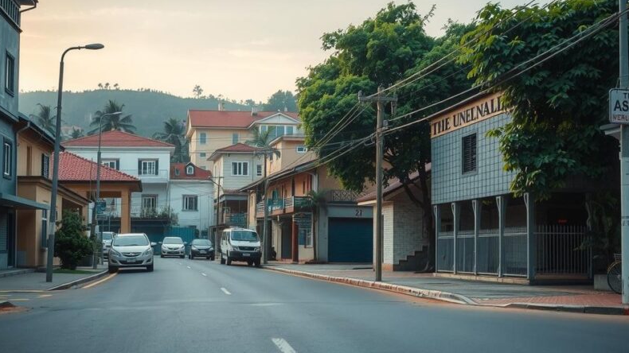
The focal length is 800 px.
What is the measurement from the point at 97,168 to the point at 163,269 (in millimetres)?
11348

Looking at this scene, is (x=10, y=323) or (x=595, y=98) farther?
(x=595, y=98)

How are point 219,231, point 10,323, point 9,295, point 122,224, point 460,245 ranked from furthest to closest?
1. point 219,231
2. point 122,224
3. point 460,245
4. point 9,295
5. point 10,323

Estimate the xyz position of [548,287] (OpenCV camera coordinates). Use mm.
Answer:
(6664, 3157, 22619)

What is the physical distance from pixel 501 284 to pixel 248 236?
2258cm

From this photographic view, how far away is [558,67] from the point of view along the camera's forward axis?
20879 millimetres

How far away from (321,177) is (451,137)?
71.4 feet

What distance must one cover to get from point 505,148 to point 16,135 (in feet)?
65.7

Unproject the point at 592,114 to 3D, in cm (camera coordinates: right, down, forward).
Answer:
(723, -160, 2068)

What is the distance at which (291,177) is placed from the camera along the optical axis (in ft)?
186

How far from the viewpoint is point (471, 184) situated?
89.0ft

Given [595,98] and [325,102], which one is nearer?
[595,98]

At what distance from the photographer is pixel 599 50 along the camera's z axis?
2010cm

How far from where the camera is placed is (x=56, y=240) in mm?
32930

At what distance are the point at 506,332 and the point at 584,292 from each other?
9557 mm

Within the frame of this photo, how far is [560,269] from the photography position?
24229 mm

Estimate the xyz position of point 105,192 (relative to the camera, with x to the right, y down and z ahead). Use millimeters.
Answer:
(-14252, 1059, 54237)

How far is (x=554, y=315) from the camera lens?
49.3 ft

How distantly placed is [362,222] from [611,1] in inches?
1177

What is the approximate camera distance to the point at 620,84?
52.8 feet

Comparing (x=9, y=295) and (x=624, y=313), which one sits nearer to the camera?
(x=624, y=313)

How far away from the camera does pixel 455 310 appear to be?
1570 centimetres

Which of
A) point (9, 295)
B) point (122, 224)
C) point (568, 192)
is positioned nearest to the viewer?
point (9, 295)
